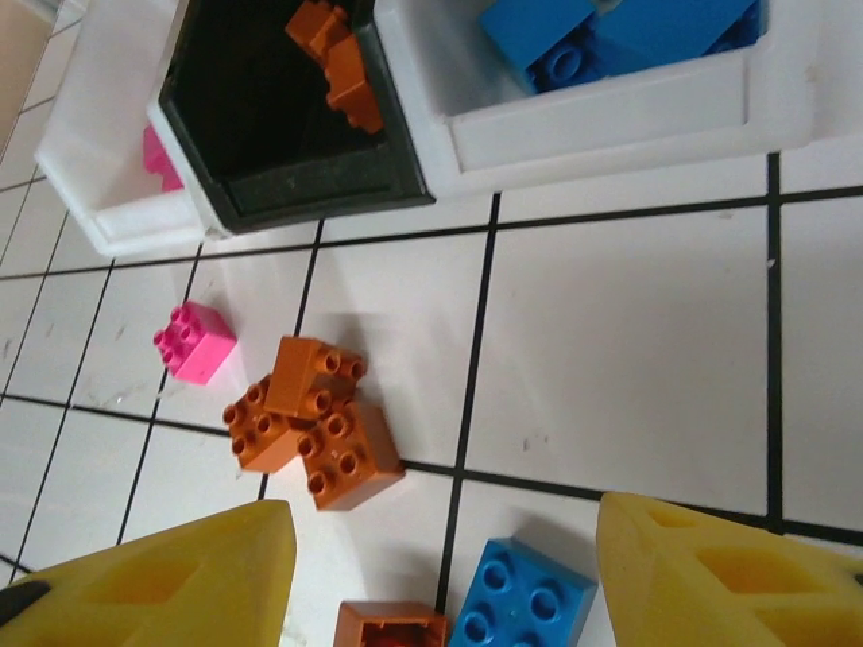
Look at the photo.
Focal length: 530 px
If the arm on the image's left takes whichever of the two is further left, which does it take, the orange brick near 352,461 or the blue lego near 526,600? the orange brick
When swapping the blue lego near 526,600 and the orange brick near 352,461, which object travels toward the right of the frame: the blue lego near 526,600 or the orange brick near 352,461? the orange brick
